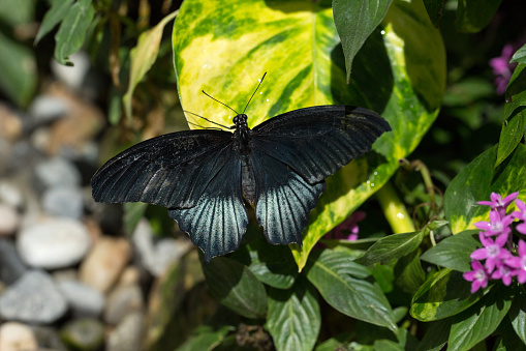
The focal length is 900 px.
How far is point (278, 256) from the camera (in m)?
0.380
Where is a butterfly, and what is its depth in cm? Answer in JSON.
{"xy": [242, 172], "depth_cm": 34.6}
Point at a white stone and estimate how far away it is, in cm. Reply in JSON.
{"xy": [54, 243], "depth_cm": 57.9}
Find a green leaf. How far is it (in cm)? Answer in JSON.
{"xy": [144, 58], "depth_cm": 40.1}
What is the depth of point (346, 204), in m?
0.355
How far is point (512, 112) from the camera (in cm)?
32.8
